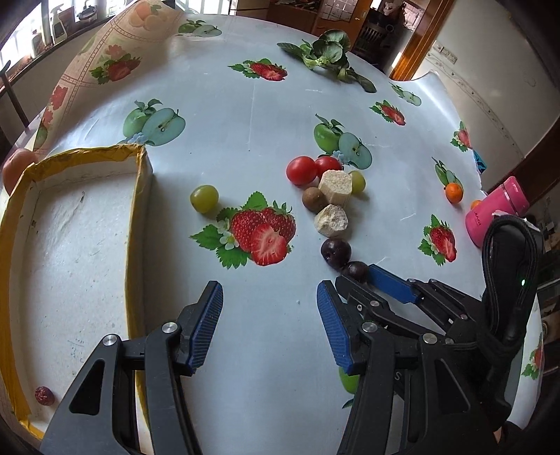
Of the two, the yellow-rimmed white foam tray at (137,217) and the spot at pixel (354,68), which one is farther back? Format: JSON
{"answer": "spot at pixel (354,68)"}
Tell me which of the spot at pixel (322,211) and the spot at pixel (341,349) is more distant from the lens. Format: JSON
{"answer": "spot at pixel (322,211)"}
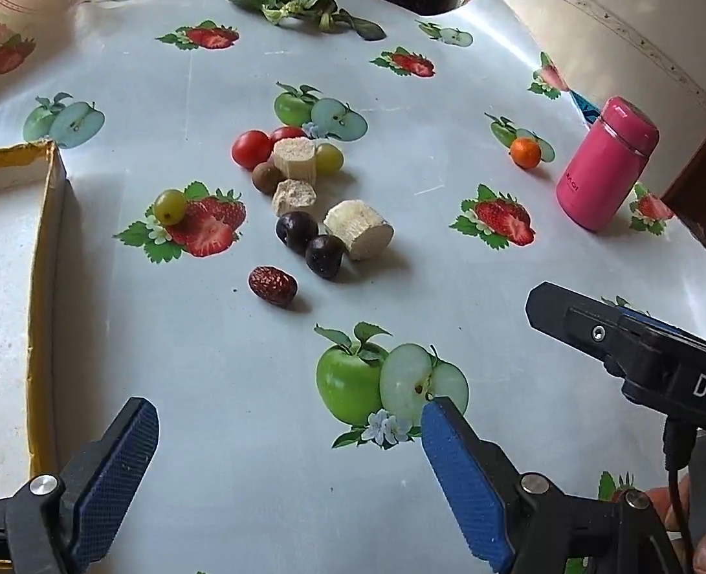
Of the two, the spot at pixel (264,424) and the pale cut sugarcane chunk at (360,228), which one is farther back? Format: JSON
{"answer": "pale cut sugarcane chunk at (360,228)"}
Tell me which of the spot at pixel (250,126) and the fruit-print tablecloth at (205,363) is more distant from the lens. Format: JSON
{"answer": "spot at pixel (250,126)"}
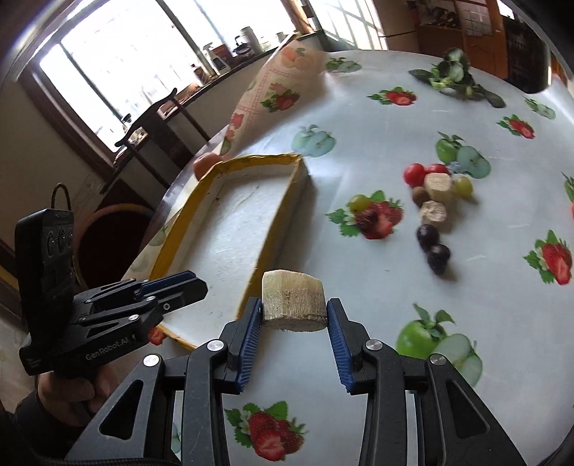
Of the two, the pale sugarcane chunk at (293,300) and the tray at (284,201), which one is farther back? Format: JSON
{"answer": "tray"}
Tell me which of the spot at pixel (277,427) and the spot at pixel (108,208) is more distant from the lens. Format: JSON
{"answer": "spot at pixel (108,208)"}
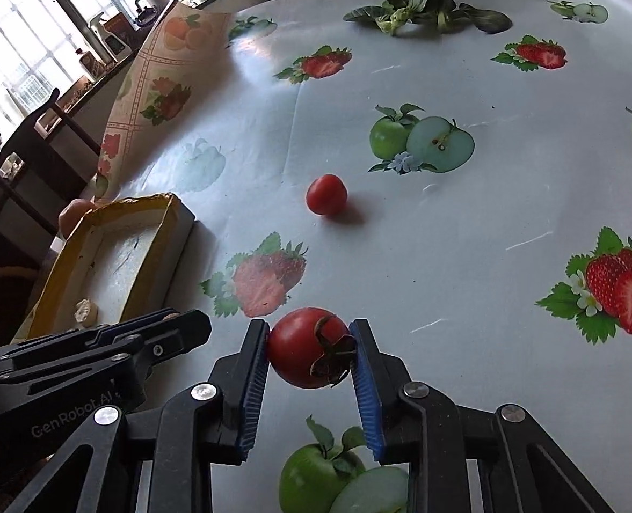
Of the two, the red tomato at (306,347) and the spot at pixel (153,17), which one is farther back? Format: JSON
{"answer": "spot at pixel (153,17)"}
Tell me which of the spot at pixel (361,349) and the spot at pixel (234,4) is more distant from the lens. Format: JSON
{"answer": "spot at pixel (234,4)"}
